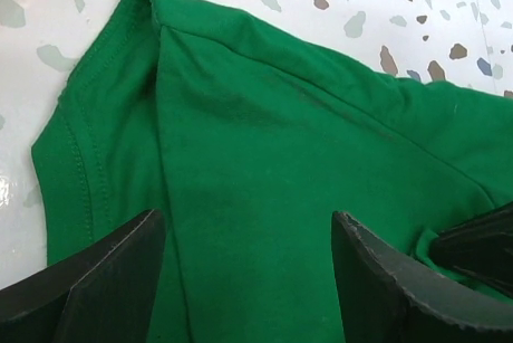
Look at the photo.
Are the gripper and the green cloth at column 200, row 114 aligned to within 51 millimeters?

yes

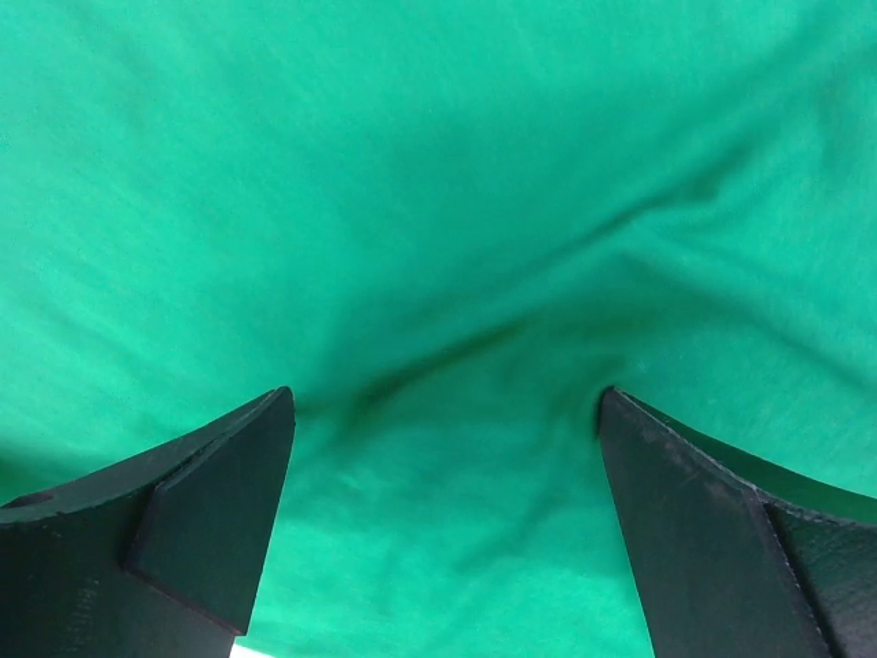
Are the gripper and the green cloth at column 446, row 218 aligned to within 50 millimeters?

yes

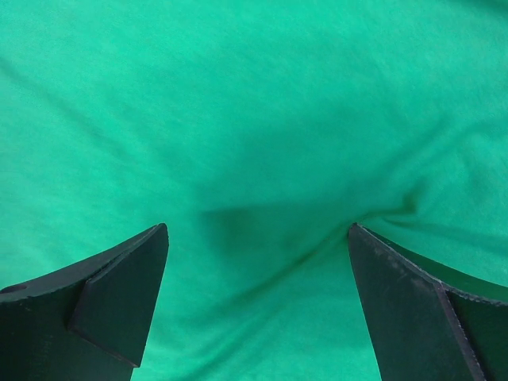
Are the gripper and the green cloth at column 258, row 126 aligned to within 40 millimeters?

yes

